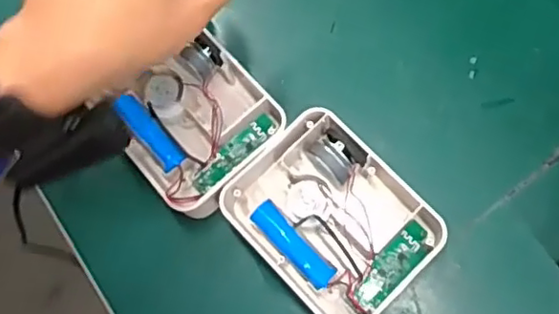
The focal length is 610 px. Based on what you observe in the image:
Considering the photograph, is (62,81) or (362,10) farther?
(362,10)

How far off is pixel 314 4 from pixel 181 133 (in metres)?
0.148

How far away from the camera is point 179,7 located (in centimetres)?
35.8

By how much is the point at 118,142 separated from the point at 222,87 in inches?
4.37

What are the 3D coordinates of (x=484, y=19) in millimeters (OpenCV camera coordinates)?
(161, -108, 464)

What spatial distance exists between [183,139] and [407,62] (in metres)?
0.180

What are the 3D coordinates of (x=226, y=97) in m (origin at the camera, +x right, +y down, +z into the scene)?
(-0.039, -0.046, 0.469)

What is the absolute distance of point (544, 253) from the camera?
0.419 meters

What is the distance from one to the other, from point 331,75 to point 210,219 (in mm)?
143

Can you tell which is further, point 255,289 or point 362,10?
point 362,10

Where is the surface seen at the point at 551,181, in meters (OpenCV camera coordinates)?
(0.196, 0.018, 0.430)

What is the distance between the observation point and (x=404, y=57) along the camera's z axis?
46.7cm

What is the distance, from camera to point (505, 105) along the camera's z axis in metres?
0.446

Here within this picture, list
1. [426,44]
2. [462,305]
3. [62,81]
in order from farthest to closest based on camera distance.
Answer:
[426,44]
[462,305]
[62,81]

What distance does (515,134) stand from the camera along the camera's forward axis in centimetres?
44.0

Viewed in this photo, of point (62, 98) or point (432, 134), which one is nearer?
point (62, 98)

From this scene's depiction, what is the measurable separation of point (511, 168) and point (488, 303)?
96 millimetres

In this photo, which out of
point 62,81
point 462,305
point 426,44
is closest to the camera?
point 62,81

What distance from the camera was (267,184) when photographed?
0.445 m

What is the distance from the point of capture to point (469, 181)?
1.439 feet

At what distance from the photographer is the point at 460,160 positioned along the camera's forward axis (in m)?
0.443

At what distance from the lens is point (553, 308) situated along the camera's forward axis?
1.344ft

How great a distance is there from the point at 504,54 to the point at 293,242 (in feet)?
0.708
